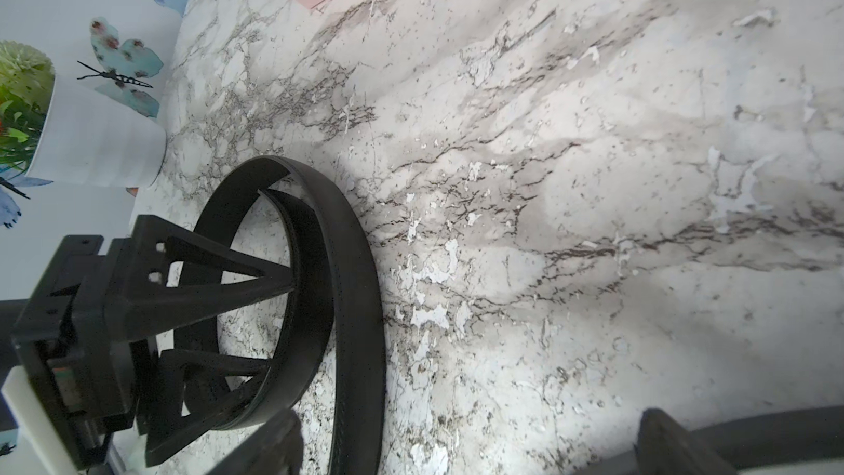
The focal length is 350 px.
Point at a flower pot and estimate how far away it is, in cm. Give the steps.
Pixel: (102, 146)
Opposite edges: (89, 184), (115, 101)
Apparent size = √((115 − 89)² + (184 − 101)²) = 87 px
True size ≈ 10.9 cm
Distance from the camera = focal length × true size ÷ apparent size = 350 × 10.9 ÷ 87 = 43.9 cm
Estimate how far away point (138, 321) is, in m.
0.144
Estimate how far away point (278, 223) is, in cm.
30.4
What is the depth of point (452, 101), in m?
0.216
